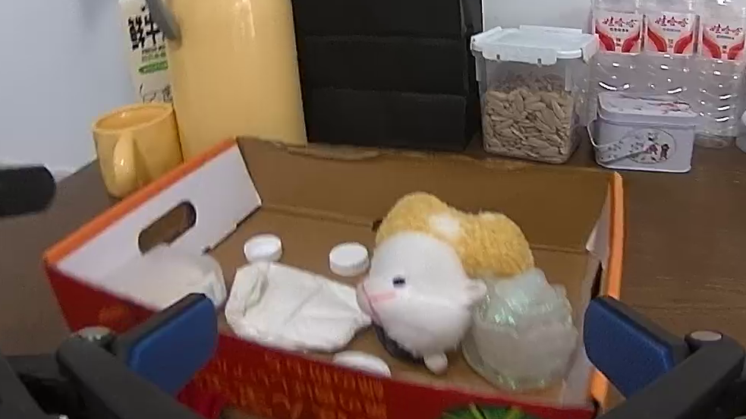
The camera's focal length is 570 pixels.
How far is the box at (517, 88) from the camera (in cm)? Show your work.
Actual span ≈ 11.2 cm
Edges: (479, 83), (585, 99)
Apparent span = √((585 - 479)² + (99 - 83)²) = 107 px
Depth = focal length · actual span / apparent span = 570 · 11.2 / 107 = 59.7 cm
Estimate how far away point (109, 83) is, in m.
0.91
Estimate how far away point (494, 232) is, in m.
0.35
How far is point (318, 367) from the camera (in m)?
0.23
